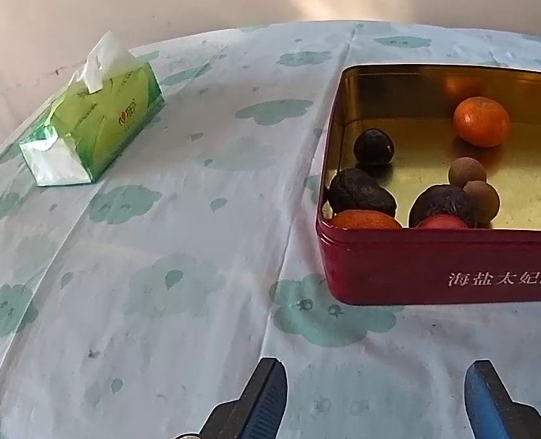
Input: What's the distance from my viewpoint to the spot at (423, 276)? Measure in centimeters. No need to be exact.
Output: 17
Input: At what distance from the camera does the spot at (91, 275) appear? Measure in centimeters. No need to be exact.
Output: 25
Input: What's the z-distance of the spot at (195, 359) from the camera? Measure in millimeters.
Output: 191
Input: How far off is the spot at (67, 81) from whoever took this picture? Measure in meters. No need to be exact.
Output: 0.91
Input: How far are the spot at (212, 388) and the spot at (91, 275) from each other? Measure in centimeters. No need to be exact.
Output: 13
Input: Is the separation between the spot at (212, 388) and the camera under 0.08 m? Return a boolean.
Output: False
